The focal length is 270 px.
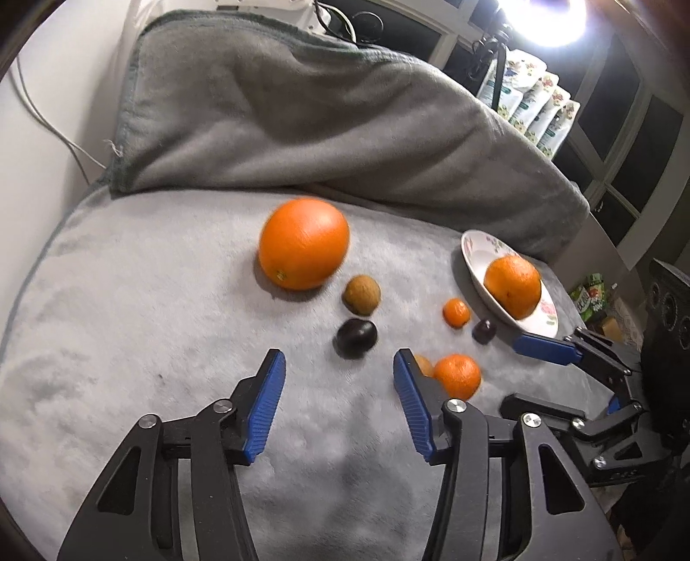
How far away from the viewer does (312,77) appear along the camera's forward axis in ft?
0.609

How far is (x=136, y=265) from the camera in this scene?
0.156 meters

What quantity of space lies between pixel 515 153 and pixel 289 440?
0.428 m

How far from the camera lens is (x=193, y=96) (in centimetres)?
18.3

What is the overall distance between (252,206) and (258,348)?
0.152 metres

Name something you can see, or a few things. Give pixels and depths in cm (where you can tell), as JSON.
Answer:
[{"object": "bright lamp", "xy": [548, 21]}, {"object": "plum", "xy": [356, 338], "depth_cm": 16.6}]

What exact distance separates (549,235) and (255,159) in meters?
0.561

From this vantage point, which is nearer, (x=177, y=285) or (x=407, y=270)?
(x=177, y=285)

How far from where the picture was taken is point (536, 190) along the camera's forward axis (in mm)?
339

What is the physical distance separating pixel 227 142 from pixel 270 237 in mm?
144

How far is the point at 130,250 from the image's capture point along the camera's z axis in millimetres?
160

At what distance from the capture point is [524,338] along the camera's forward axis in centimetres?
16.2

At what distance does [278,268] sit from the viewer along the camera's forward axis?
0.171 m

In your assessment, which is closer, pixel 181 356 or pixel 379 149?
pixel 181 356

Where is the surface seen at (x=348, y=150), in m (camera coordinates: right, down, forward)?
(0.009, -0.146, 0.258)

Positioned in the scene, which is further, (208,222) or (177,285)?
(208,222)

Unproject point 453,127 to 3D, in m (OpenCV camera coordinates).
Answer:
(0.134, -0.188, 0.251)

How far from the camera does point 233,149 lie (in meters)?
0.230
